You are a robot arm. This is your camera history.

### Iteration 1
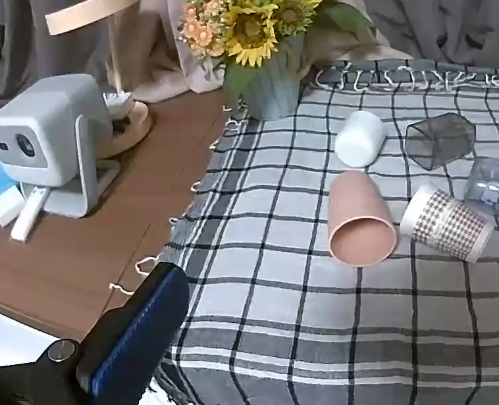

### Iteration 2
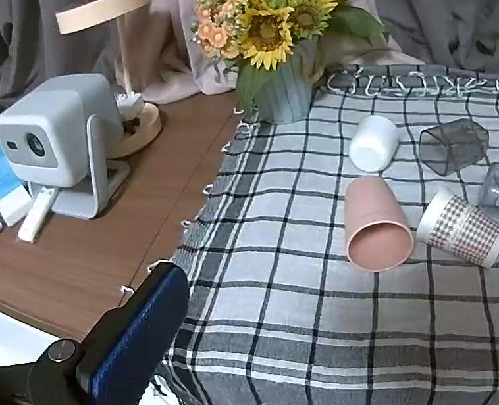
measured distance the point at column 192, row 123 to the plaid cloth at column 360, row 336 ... 561 millimeters
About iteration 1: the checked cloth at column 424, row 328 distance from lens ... 364 millimeters
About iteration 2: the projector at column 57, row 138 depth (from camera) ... 508 millimeters
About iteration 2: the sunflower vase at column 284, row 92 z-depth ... 683 millimeters
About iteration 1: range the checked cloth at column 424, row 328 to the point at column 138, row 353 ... 348 millimeters
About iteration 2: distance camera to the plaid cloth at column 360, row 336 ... 381 millimeters
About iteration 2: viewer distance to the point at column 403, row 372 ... 338 millimeters
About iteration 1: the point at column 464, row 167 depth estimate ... 532 millimeters
